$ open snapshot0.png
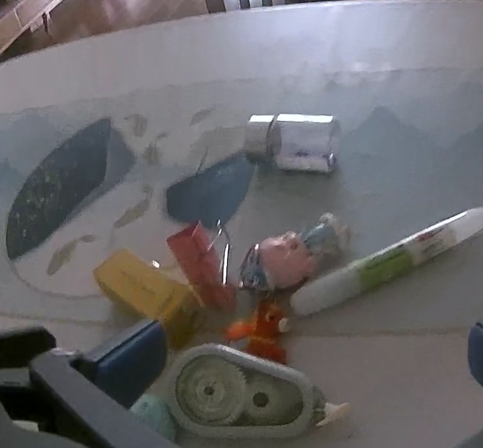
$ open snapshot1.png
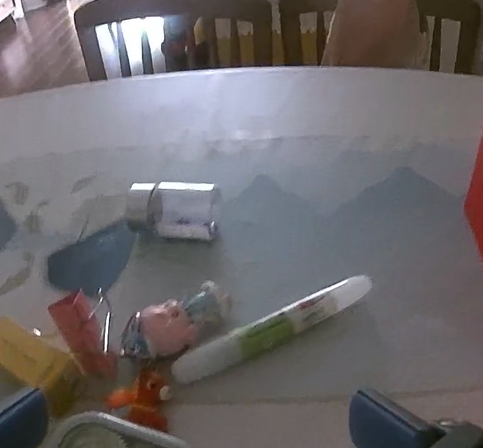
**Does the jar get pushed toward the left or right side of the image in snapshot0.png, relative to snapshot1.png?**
right

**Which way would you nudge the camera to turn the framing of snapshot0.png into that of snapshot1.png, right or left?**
right

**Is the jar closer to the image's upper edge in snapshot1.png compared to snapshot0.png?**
no

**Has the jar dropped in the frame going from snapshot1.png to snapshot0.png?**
no

